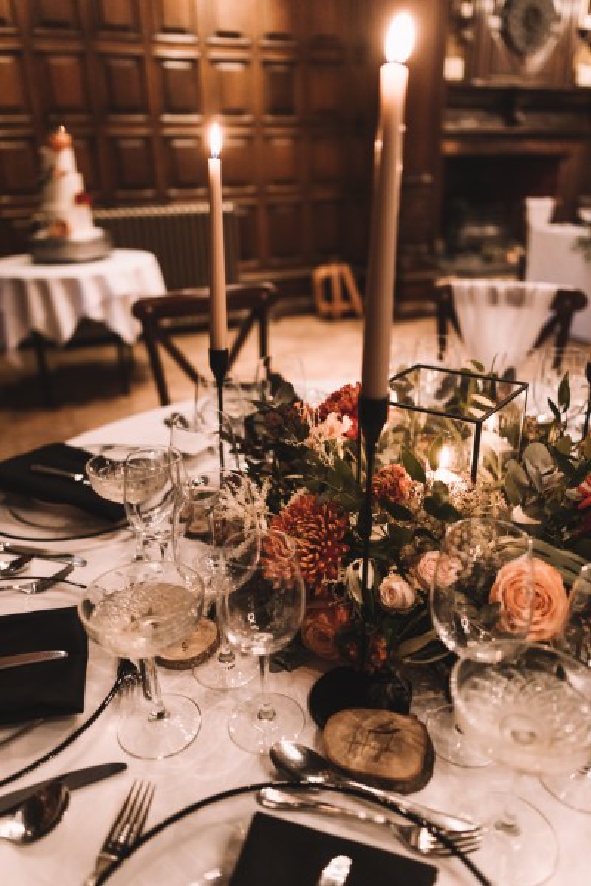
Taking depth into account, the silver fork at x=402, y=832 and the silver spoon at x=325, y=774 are 8 cm apart.
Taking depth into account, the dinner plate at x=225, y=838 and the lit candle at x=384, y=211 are 48 cm apart.
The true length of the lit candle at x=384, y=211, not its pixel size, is 28 cm.
